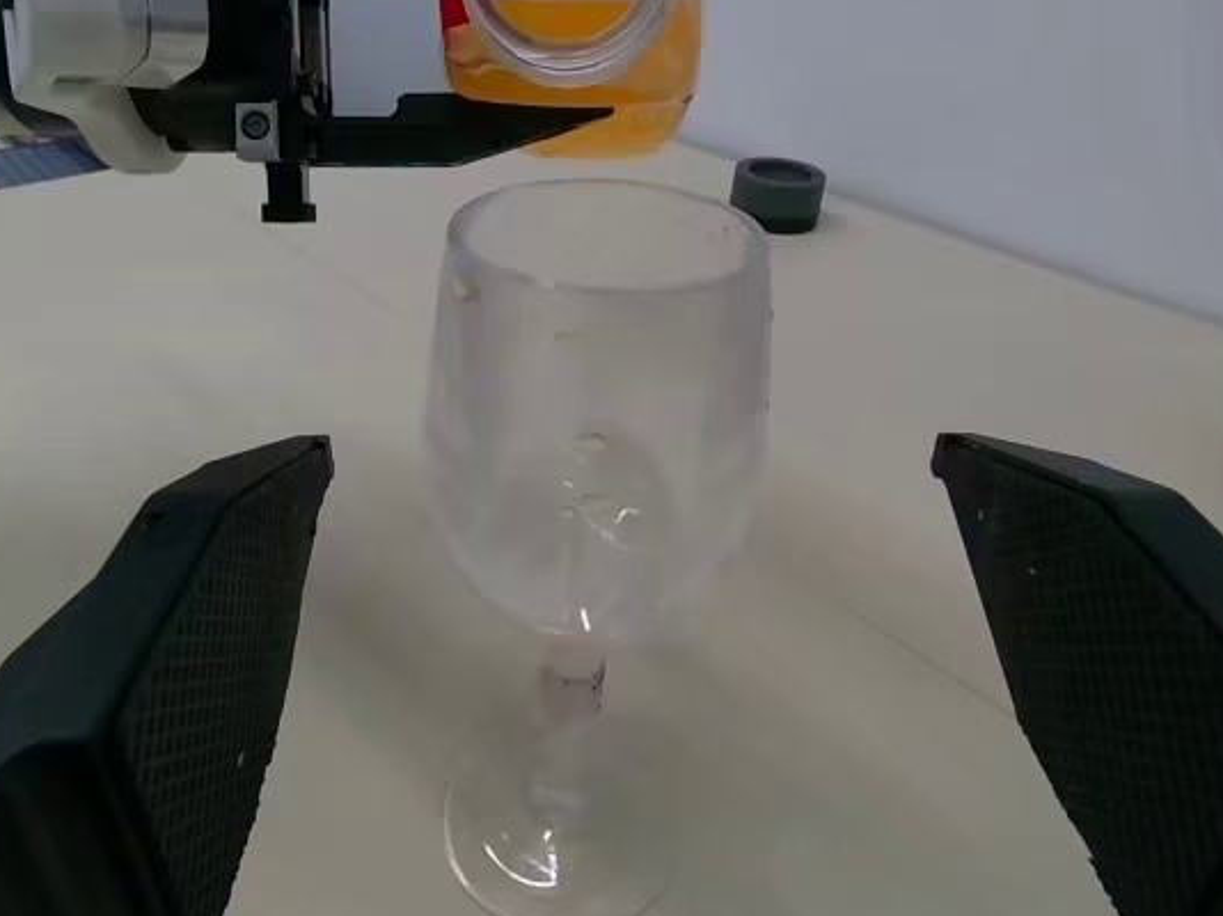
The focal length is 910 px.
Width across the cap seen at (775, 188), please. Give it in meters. 0.060 metres
